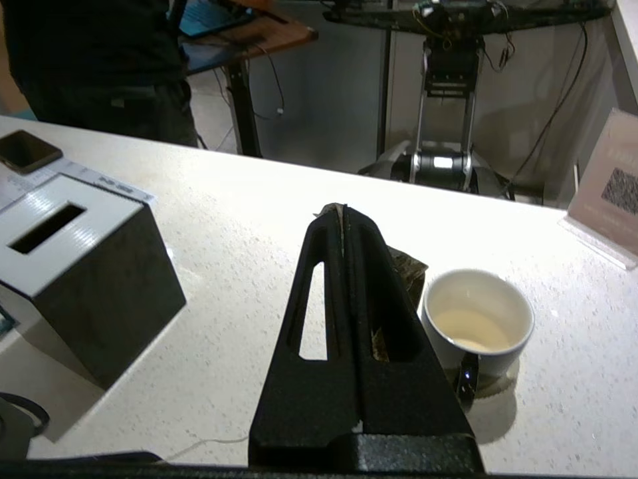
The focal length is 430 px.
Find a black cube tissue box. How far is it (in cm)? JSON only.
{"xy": [64, 257], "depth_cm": 37.0}
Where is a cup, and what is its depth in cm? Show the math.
Location: (478, 310)
Edges: (453, 271), (505, 374)
Size in the image = sqrt((505 - 453)**2 + (374 - 271)**2) = 115 px
Actual size ~ 9.6 cm
Depth = focal length * actual size / size in the image = 430 * 9.6 / 115 = 35.9 cm
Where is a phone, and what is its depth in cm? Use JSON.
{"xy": [20, 150], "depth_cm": 82.9}
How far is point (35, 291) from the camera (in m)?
0.34
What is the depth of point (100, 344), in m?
0.42
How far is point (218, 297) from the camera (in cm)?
52.1
